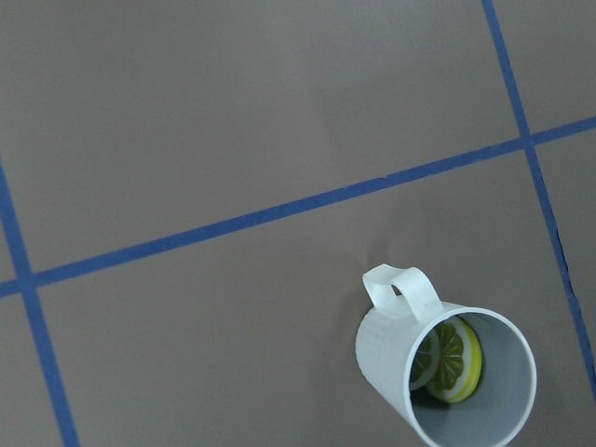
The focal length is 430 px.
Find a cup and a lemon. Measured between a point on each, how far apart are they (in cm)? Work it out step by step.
Cup: at (394, 328), depth ≈ 27.5 cm
Lemon: at (453, 382), depth ≈ 29.9 cm
Difference in the image plane ≈ 6.3 cm
Depth difference = 29.9 - 27.5 = 2.4 cm
Distance = √(difference in the image plane² + depth difference²) = √(6.3² + 2.4²) = 6.7 cm
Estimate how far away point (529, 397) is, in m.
0.263
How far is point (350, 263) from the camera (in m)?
0.336
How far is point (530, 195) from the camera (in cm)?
36.7
